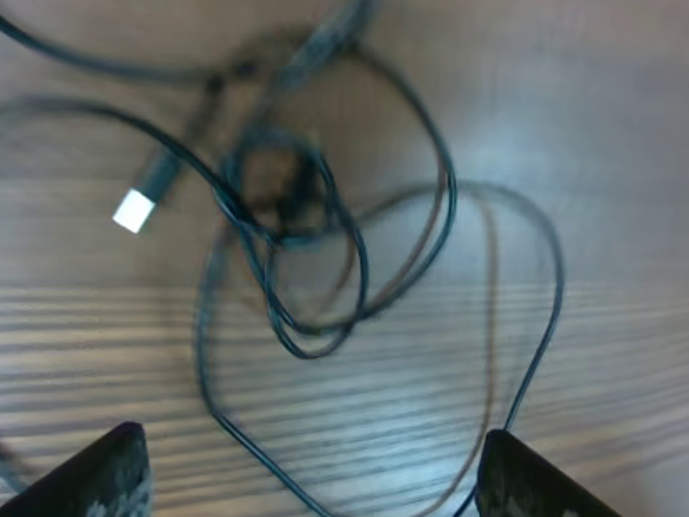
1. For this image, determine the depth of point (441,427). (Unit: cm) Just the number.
28.5
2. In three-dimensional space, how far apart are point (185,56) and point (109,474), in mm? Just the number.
155
